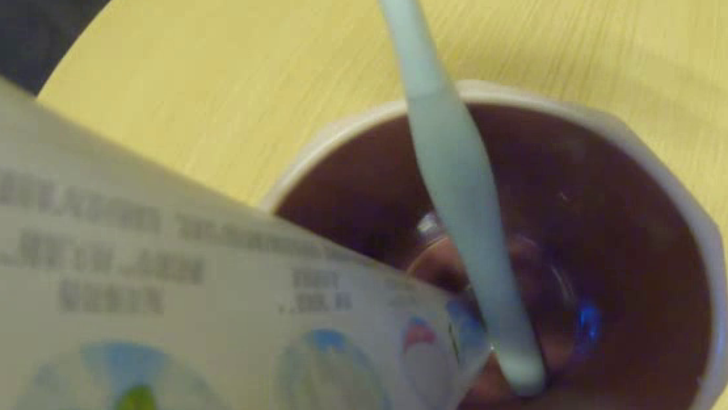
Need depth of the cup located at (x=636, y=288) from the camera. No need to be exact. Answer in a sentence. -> From the viewpoint of this photo, the cup located at (x=636, y=288) is 91 mm away.
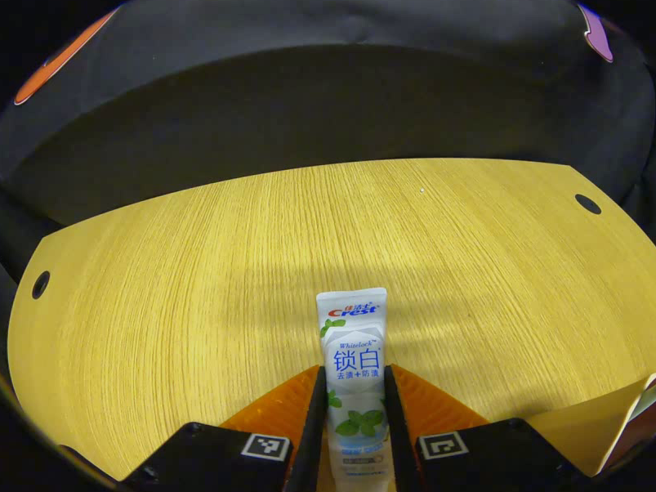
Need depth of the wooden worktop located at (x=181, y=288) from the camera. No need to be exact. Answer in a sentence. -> From the viewpoint of this photo, the wooden worktop located at (x=181, y=288) is 195 mm away.
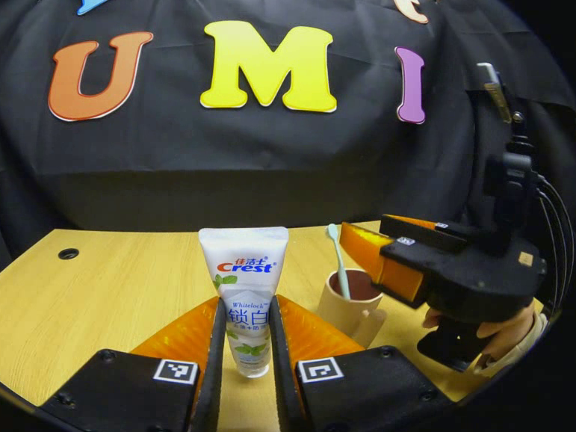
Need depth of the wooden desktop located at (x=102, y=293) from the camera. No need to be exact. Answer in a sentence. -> From the viewpoint of this photo, the wooden desktop located at (x=102, y=293) is 282 mm away.
